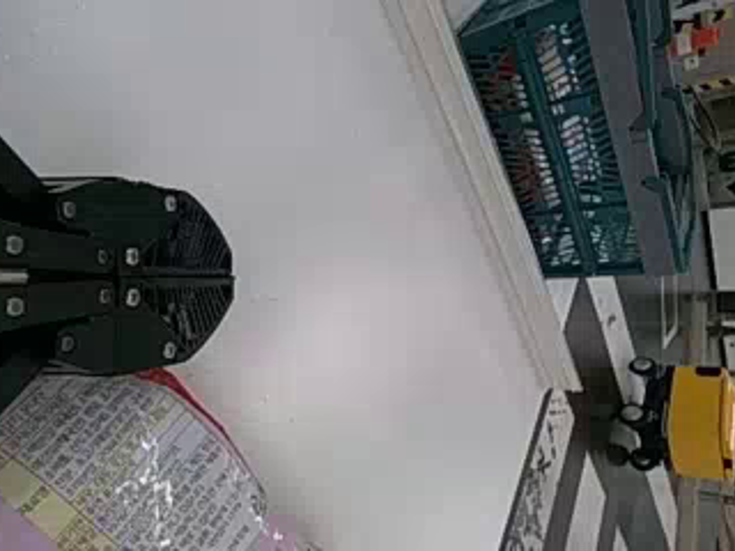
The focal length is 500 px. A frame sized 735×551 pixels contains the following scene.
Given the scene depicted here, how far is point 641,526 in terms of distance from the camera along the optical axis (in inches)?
162.96

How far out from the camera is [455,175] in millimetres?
459

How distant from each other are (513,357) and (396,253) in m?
0.23

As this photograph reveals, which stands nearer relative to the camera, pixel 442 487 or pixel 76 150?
pixel 76 150

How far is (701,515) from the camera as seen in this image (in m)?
5.96

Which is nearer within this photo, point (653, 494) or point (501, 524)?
point (501, 524)

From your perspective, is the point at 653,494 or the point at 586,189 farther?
the point at 653,494

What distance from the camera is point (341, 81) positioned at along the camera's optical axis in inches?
13.88

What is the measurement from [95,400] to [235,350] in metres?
0.09

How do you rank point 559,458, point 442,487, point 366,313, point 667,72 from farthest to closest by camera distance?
point 559,458, point 667,72, point 442,487, point 366,313

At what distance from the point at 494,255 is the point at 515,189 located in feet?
0.28

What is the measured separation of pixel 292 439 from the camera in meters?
0.30

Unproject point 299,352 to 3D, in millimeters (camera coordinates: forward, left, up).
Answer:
(308, 41, -47)

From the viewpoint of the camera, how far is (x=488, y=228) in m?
0.49

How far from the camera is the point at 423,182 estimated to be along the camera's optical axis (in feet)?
1.39

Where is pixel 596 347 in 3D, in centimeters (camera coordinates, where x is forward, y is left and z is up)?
(333.7, -156.1, -49.4)

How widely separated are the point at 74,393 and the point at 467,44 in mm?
420

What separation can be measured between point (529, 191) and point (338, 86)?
0.28 m

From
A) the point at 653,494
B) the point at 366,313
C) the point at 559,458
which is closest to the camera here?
the point at 366,313

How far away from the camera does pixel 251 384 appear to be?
278 mm

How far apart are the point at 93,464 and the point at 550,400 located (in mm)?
2737

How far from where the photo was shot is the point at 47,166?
0.21 meters

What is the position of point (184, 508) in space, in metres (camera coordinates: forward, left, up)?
(0.191, 0.069, -0.089)
